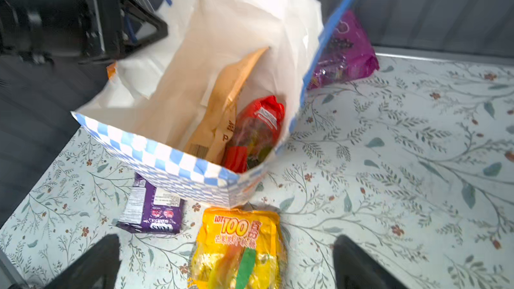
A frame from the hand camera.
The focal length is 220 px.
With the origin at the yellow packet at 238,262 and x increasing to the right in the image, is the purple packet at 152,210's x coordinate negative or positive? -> negative
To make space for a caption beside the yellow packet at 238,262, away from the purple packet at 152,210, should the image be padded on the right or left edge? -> right
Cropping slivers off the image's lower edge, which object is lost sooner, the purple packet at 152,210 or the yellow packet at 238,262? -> the yellow packet
